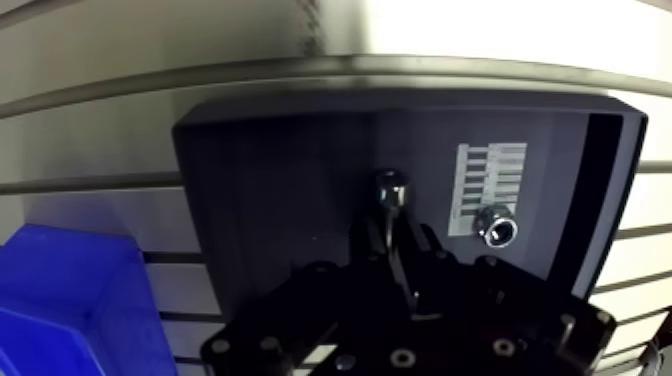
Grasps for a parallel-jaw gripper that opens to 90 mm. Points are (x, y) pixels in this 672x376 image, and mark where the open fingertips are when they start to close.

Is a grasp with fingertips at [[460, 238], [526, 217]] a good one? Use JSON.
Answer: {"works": true}

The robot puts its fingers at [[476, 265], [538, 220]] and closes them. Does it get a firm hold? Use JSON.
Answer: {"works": false, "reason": "slips"}

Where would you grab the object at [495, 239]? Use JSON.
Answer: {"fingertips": [[461, 245], [527, 199]]}

